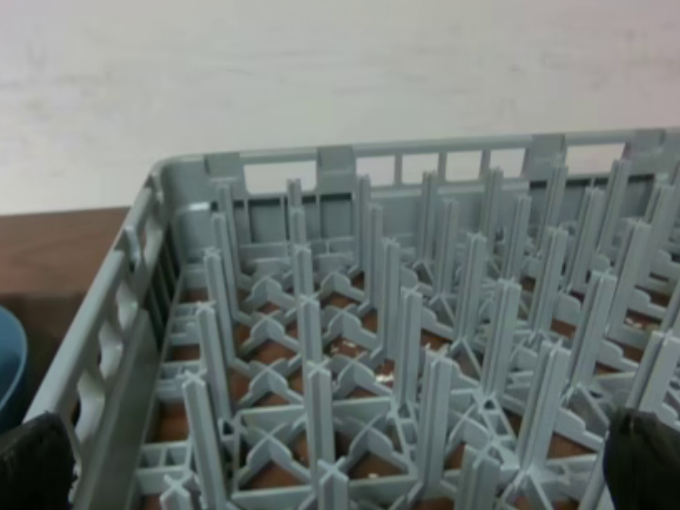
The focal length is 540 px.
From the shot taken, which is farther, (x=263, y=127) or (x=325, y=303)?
(x=263, y=127)

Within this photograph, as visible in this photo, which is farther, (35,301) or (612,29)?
(612,29)

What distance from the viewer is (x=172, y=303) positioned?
0.404 meters

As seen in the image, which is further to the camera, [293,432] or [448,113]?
[448,113]

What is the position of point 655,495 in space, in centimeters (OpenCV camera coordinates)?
(4.8, 3.7, 8.2)

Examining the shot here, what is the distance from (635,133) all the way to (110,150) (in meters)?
0.513

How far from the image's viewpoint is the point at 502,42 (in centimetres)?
56.7

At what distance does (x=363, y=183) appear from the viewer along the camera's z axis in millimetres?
450

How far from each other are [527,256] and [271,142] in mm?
292

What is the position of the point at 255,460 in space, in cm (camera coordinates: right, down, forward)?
(-4.4, 10.7, 27.6)

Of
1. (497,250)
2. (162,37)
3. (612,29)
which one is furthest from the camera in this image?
(612,29)

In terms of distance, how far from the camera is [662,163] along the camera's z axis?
48.6 cm

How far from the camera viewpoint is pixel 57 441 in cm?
9.1

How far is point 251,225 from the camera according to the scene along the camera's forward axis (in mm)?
453

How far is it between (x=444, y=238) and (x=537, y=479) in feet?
0.637

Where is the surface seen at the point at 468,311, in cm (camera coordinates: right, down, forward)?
(8.4, 3.7, 35.6)

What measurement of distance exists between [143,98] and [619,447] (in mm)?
555

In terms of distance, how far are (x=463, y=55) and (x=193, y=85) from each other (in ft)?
0.922

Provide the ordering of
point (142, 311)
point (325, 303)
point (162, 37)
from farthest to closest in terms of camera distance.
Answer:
point (162, 37)
point (325, 303)
point (142, 311)

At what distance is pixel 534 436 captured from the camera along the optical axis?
0.261m

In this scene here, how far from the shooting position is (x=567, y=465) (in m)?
0.271

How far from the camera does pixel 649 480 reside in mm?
83

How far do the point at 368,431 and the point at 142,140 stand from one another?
41.8cm
